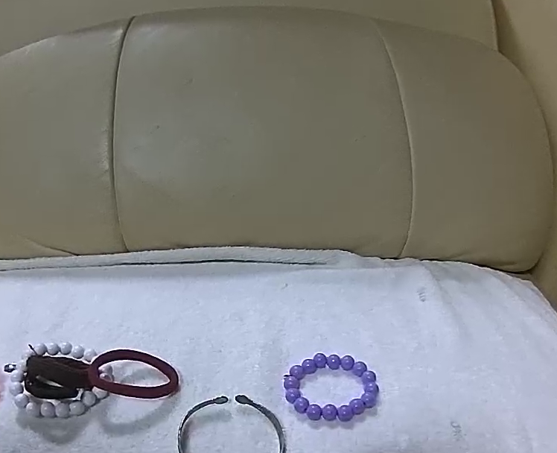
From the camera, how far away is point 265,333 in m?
0.321

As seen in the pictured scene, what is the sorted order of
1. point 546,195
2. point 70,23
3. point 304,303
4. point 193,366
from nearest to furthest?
point 193,366 < point 304,303 < point 546,195 < point 70,23

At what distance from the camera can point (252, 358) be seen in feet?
0.975

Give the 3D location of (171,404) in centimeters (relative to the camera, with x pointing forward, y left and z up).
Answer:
(25.6, 6.3, -10.7)

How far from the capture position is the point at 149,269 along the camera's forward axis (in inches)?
15.67

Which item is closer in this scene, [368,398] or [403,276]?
[368,398]

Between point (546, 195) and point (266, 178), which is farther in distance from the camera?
point (546, 195)

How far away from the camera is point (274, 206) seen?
0.415 meters

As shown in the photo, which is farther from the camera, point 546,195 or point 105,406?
point 546,195

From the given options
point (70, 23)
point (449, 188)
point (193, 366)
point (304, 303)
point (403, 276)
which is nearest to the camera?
point (193, 366)

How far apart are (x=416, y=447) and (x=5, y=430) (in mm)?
251

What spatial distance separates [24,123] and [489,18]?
627 millimetres

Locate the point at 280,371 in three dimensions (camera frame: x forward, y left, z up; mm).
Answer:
(288, -3, -93)

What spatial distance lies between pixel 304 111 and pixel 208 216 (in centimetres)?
13.4

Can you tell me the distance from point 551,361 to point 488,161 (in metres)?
0.215

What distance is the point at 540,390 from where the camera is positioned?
0.283 m

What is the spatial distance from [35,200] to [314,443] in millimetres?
349

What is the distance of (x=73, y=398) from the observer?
0.242 meters

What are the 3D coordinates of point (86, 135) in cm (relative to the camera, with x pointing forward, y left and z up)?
(41.0, 17.8, 9.5)

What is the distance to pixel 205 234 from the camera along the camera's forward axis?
41.2 cm

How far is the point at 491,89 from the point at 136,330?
453mm

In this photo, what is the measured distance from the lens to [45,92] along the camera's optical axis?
0.429 metres

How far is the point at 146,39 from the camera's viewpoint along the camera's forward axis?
44.0 cm
